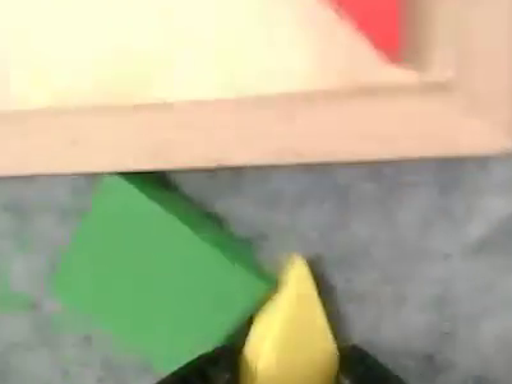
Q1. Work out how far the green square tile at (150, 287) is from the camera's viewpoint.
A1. Roughly 11.9 centimeters from the viewpoint.

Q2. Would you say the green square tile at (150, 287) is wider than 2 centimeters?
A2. Yes.

